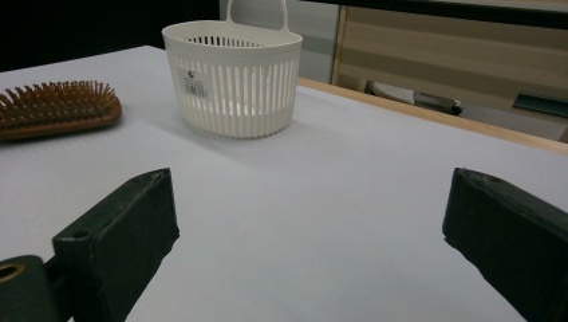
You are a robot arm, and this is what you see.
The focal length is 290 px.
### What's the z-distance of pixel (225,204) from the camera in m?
0.238 metres

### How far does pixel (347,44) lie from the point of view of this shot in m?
1.437 metres

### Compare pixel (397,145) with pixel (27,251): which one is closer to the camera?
pixel (27,251)

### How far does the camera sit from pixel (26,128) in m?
0.297 metres

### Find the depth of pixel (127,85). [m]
0.452 metres

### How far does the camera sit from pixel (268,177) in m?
0.271 metres

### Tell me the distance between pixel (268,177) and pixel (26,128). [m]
0.256 metres

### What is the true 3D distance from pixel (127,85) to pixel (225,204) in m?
0.329 metres

